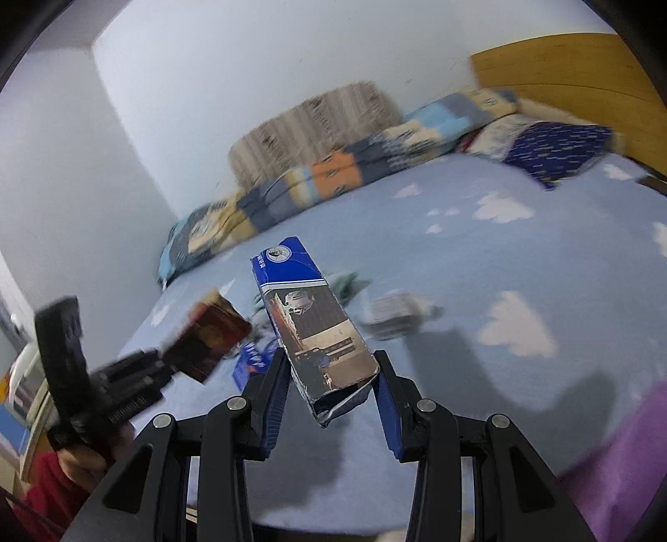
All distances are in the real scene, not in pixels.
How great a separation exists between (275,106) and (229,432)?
1352 millimetres

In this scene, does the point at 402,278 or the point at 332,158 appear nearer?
the point at 402,278

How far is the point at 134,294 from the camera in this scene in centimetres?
93.4

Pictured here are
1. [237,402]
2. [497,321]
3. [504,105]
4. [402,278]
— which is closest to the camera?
[237,402]

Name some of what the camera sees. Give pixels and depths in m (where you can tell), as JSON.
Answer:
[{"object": "folded patchwork quilt", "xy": [317, 179], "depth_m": 0.880}, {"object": "blue box", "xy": [313, 325], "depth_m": 0.112}, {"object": "white wall", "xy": [250, 63]}, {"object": "pale blue sheet", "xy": [521, 259], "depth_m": 0.289}]

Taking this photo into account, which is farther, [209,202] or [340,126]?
[209,202]

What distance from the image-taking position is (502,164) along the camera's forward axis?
1.809 ft

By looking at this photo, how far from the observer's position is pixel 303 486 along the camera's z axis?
0.209 m

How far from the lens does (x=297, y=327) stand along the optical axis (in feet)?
0.365

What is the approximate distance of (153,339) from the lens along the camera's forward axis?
0.678 m

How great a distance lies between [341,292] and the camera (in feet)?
1.297

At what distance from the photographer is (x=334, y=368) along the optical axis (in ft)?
0.327

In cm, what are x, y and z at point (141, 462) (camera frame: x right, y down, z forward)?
(-5.4, 5.1, 4.6)

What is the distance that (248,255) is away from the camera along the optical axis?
32.92 inches

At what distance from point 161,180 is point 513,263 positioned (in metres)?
1.697

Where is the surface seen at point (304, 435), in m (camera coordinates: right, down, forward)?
(-0.028, 0.168, 0.254)

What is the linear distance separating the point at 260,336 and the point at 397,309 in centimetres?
25.0

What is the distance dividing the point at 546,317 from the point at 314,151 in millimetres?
1072
